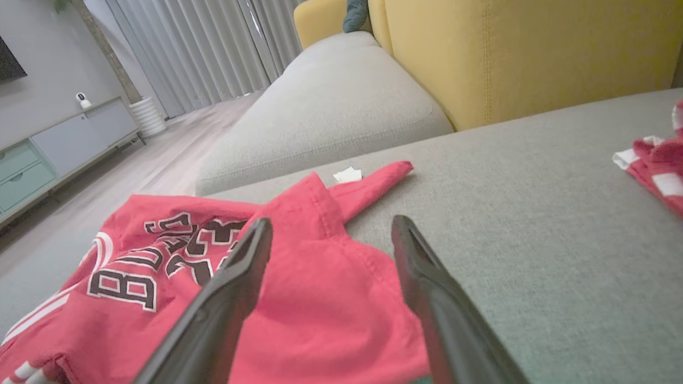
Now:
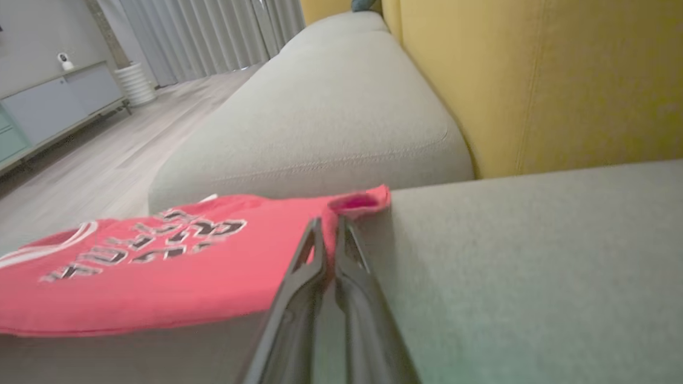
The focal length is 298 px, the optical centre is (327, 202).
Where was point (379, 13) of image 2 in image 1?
[369, 31]
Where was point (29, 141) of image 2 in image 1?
[57, 173]
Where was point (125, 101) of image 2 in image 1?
[139, 133]
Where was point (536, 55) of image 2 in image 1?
[485, 41]
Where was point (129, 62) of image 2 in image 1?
[140, 97]
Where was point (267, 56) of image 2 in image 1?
[268, 81]
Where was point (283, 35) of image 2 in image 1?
[281, 60]
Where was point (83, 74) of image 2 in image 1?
[101, 109]
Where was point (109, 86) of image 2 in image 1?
[125, 119]
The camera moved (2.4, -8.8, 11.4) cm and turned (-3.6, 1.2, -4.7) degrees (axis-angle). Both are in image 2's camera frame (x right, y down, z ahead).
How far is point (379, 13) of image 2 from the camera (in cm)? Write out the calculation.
Match in image 1: (369, 31)
Lens distortion: small
Corrected for the turn = (369, 31) rotated by (3.6, -1.2, 4.7) degrees = (379, 10)
Parallax in y = 10 - 13 = -3 px, too small to triangulate
Depth ~ 192.7 cm
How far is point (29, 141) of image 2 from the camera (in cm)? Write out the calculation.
Match in image 1: (57, 173)
Lens distortion: too large to triangulate
Depth ~ 185.1 cm
